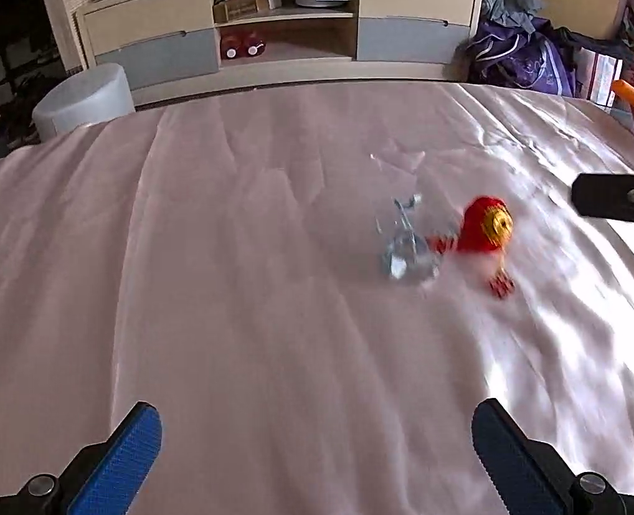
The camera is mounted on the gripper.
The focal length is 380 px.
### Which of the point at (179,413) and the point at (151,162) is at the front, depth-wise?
the point at (179,413)

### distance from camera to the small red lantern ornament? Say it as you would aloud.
twenty-two centimetres

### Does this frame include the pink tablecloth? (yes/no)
yes

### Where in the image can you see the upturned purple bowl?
not found

